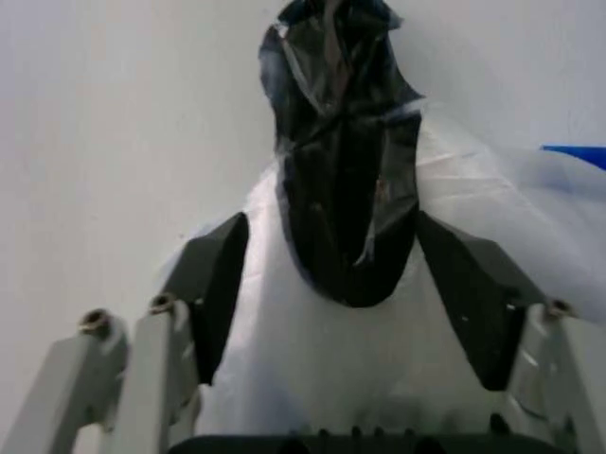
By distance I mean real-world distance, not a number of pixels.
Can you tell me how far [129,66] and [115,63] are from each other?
1.3 centimetres

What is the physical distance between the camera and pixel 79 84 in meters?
0.21

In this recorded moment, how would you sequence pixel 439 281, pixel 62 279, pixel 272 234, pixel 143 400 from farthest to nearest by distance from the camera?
pixel 62 279
pixel 272 234
pixel 439 281
pixel 143 400

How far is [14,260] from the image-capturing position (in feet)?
0.84

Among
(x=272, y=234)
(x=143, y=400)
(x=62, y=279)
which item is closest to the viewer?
(x=143, y=400)

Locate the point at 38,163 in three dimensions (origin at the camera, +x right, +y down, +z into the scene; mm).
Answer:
(-203, -39, 235)

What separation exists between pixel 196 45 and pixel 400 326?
154 mm

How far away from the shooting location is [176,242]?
18.4 centimetres

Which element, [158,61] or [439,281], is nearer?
[439,281]

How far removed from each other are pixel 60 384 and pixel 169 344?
0.078 ft

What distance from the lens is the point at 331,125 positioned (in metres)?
0.13

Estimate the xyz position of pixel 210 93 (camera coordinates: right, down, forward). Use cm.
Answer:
(-5.0, -5.7, 17.0)

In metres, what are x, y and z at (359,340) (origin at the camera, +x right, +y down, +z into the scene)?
(0.027, 0.038, 0.141)

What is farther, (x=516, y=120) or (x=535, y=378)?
(x=516, y=120)

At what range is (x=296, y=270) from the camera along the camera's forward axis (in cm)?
15.2

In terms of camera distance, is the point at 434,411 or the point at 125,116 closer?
the point at 434,411

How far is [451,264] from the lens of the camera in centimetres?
11.1

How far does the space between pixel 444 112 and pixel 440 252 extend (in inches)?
2.07

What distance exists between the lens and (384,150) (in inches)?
5.16

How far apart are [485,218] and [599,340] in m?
0.06

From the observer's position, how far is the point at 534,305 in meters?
0.08

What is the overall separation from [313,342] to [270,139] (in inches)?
3.24

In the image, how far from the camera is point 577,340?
0.07 m
